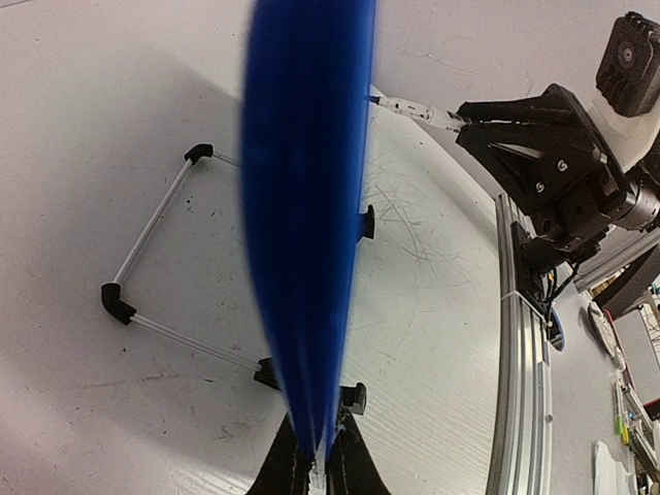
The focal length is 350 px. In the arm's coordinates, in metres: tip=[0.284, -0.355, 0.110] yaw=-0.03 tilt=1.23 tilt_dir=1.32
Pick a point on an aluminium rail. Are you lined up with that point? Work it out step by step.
Aluminium rail: at (521, 361)
Spot straight below the gripper: (217, 448)
Error right in the picture ≈ 0.339 m
Error up in the picture ≈ 0.106 m
Picture right, in the arm's axes = (cos(yaw), sin(yaw)) = (cos(-0.03), sin(-0.03)) = (1.000, -0.030)
Picture up, in the arm's axes = (-sin(yaw), cos(yaw)) = (0.030, 1.000)
Move = error right × picture right + error up × picture up = 0.339 × (1.000, -0.030) + 0.106 × (0.030, 1.000) = (0.342, 0.096) m
Goal = tip + move = (0.284, -0.355) + (0.342, 0.096) = (0.626, -0.259) m
Length of the move = √(0.342² + 0.096²) = 0.355 m
Lined up (within 0.02 m)? 0.355 ≥ 0.02, so no
